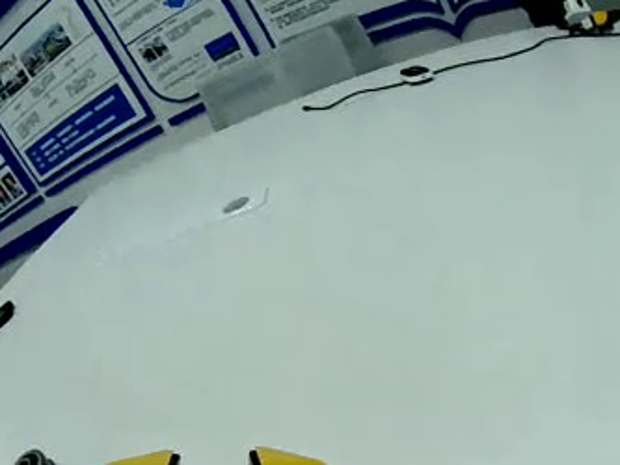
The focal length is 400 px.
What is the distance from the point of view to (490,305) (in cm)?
23.0

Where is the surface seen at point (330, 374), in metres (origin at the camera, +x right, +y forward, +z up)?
(0.015, 0.234, -0.087)

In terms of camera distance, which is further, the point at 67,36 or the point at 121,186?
the point at 67,36

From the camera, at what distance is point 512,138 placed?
400 millimetres

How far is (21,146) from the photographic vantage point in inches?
83.87

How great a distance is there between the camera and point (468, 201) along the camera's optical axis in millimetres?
334

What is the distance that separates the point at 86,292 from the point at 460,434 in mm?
506

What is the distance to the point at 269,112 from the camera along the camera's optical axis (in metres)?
1.007

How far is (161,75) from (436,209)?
205.2 cm

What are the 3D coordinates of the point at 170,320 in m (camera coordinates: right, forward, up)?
(-0.131, 0.351, -0.084)

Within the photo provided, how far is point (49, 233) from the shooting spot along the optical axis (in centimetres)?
249.9

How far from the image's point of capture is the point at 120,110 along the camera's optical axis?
206.5cm

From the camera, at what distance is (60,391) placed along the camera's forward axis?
30.8 cm

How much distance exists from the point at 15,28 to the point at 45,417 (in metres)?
2.554

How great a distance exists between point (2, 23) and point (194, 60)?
1.339 metres

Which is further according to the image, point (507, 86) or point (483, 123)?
point (507, 86)

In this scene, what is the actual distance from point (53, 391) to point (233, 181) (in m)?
0.418

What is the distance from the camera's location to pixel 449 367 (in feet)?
0.673

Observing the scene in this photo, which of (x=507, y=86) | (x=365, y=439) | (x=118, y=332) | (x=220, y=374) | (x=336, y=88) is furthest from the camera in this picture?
(x=336, y=88)

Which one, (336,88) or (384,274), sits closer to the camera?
(384,274)

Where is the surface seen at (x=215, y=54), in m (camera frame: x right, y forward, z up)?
(-0.460, 1.928, 0.964)

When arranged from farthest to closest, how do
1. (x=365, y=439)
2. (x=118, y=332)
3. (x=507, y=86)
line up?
(x=507, y=86) → (x=118, y=332) → (x=365, y=439)

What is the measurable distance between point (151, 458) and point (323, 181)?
0.430m
